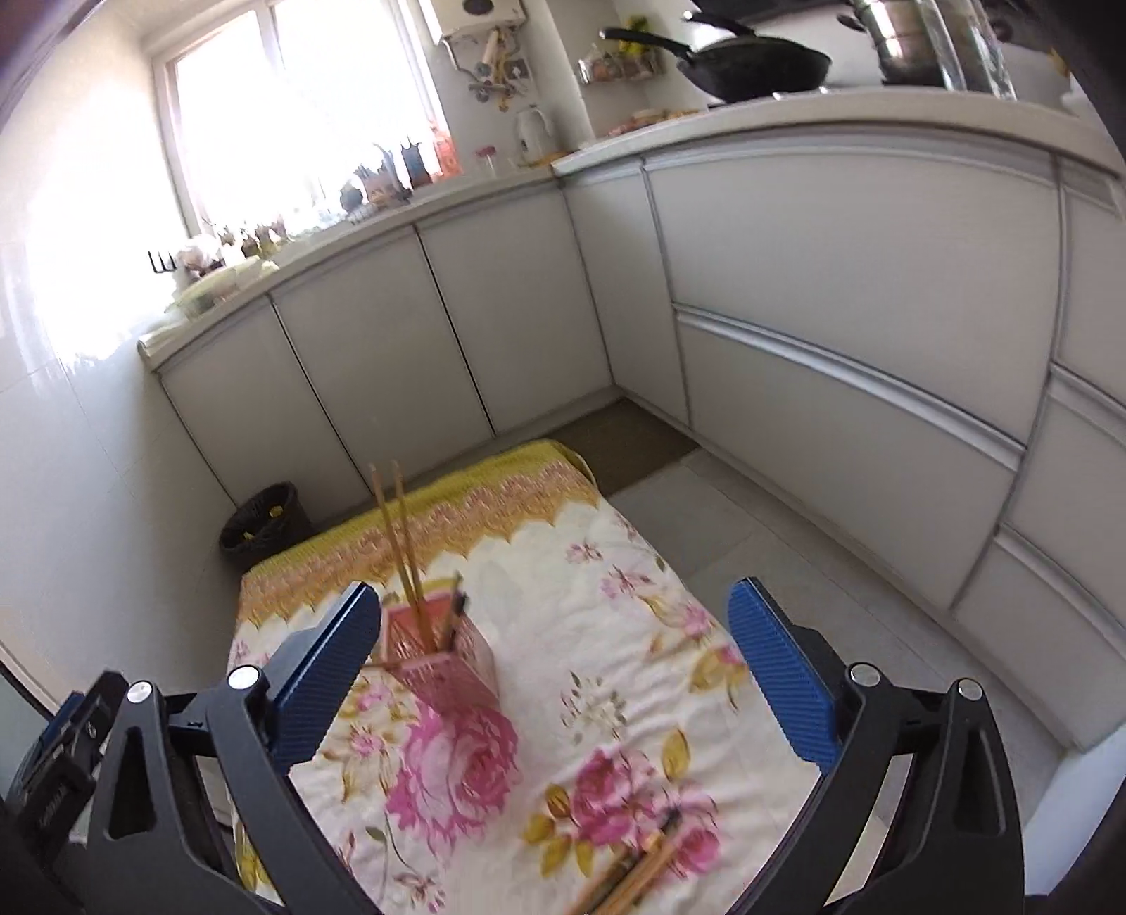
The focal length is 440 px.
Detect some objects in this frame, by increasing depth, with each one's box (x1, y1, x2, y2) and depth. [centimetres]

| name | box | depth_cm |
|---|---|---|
| floral tablecloth | [229, 442, 818, 915] | 34.3 |
| pink pen holder | [381, 589, 498, 714] | 34.4 |
| black trash bin | [220, 482, 315, 573] | 82.5 |
| brown floor mat | [544, 398, 698, 496] | 122.7 |
| electric kettle | [516, 105, 559, 165] | 125.2 |

